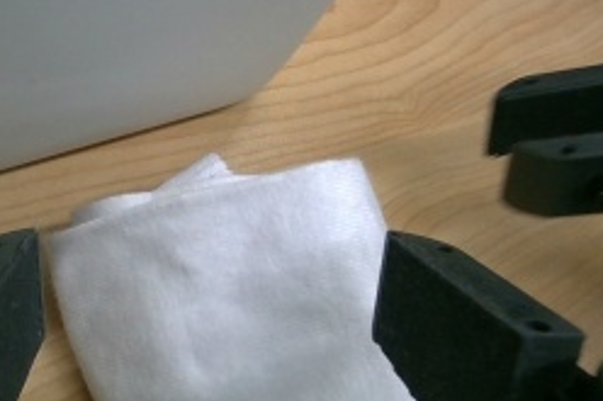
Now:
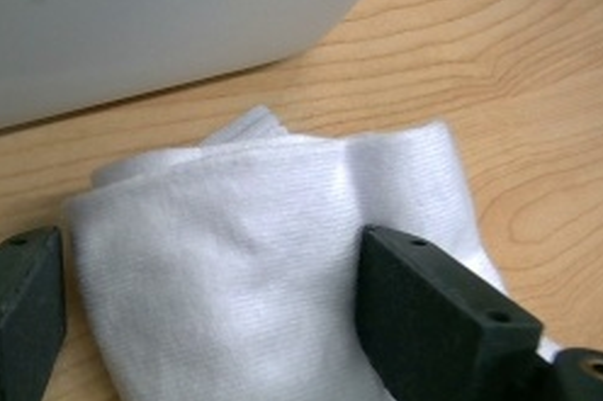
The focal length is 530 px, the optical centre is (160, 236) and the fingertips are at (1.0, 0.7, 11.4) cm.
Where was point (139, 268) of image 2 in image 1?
[103, 291]
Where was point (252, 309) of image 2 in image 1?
[186, 321]
